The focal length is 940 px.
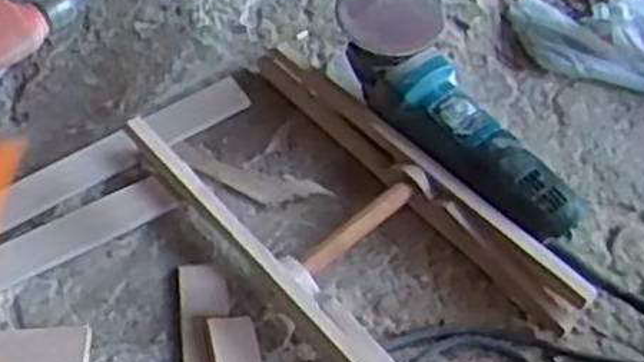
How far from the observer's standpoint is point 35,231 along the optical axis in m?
0.784

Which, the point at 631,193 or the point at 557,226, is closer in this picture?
the point at 557,226

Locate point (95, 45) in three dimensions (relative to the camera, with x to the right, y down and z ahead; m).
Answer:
(-0.219, -0.131, 0.904)

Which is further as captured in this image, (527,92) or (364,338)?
(527,92)

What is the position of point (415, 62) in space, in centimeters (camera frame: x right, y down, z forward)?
(8.1, -10.2, 81.0)

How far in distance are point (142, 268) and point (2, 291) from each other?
112mm

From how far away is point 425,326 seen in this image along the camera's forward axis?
75.7 centimetres

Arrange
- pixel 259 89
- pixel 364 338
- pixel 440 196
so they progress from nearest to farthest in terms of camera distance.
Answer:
1. pixel 364 338
2. pixel 440 196
3. pixel 259 89

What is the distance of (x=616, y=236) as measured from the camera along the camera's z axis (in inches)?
32.55

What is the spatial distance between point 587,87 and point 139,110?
425 millimetres

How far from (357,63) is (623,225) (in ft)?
0.904

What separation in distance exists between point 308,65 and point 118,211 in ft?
0.721

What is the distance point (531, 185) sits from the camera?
29.96 inches

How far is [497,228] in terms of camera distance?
76.2 cm

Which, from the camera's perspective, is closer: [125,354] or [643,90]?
[125,354]

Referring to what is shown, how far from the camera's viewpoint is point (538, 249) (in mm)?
744

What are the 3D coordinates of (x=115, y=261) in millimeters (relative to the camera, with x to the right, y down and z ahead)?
(-171, 66, 775)

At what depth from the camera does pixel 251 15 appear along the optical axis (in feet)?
3.056

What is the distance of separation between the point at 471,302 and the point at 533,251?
6.6 cm

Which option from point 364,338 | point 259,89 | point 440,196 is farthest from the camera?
point 259,89

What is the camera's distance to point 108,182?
0.813 metres

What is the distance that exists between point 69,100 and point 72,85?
0.018m

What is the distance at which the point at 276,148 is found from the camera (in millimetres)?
844
